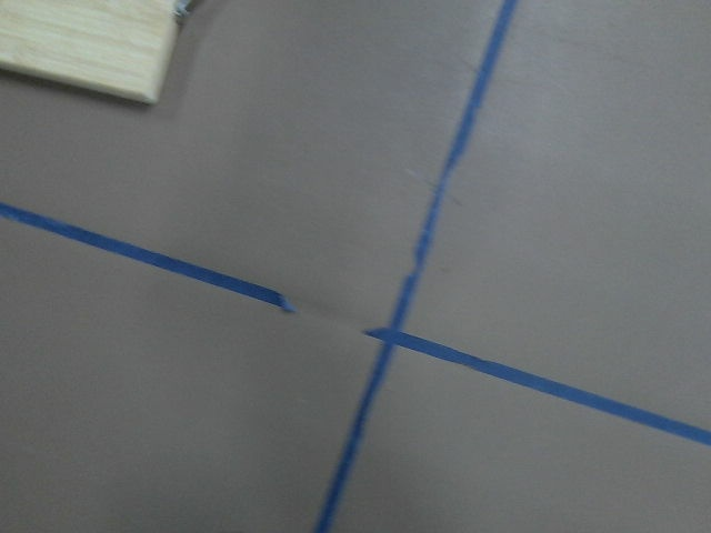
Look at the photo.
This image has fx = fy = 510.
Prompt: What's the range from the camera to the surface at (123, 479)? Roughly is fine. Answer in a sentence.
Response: The surface at (123, 479) is at a depth of 15in.

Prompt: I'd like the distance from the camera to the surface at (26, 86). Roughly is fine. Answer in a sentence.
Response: The surface at (26, 86) lies at roughly 15in from the camera.

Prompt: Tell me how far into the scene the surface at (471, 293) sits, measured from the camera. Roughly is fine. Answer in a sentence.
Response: The surface at (471, 293) appears at a camera distance of 15in.

